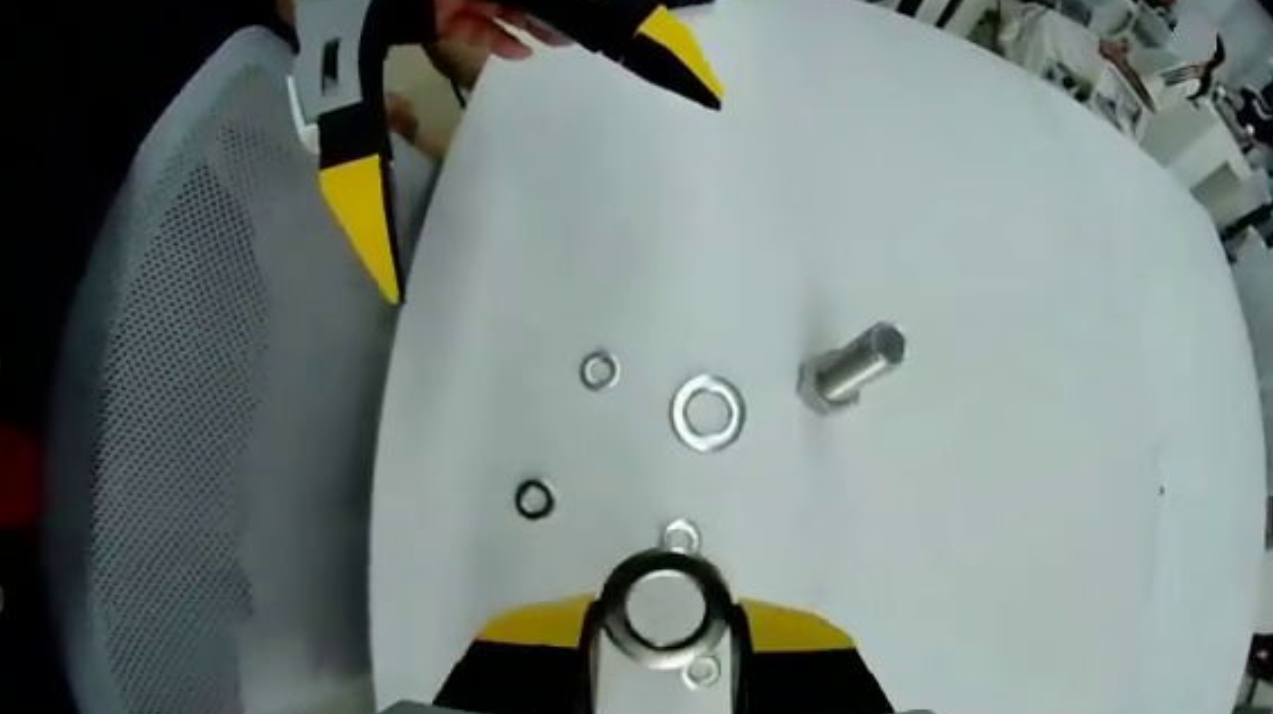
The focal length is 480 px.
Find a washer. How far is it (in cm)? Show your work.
Pixel: (708, 442)
Edges: (708, 375), (708, 451)
Span in pixels = 451 − 375 = 76 px
Actual span ≈ 3.7 cm
Distance from the camera = focal length × actual span / span in pixels = 480 × 3.7 / 76 = 23.4 cm
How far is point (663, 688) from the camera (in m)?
0.197
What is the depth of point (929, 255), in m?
0.255
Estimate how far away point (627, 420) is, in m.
0.226
